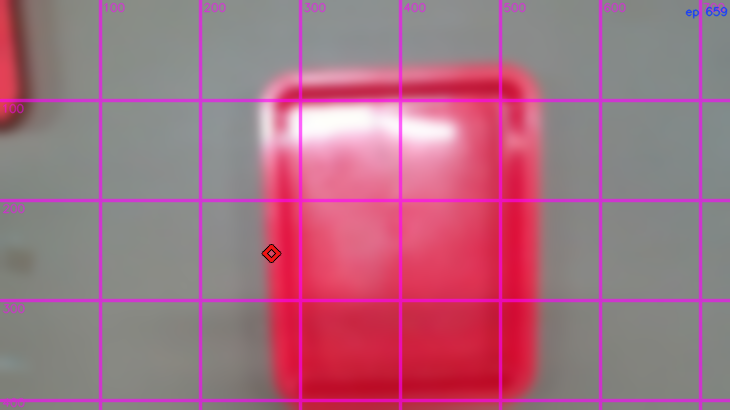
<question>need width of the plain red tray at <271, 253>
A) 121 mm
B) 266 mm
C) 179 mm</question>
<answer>B) 266 mm</answer>
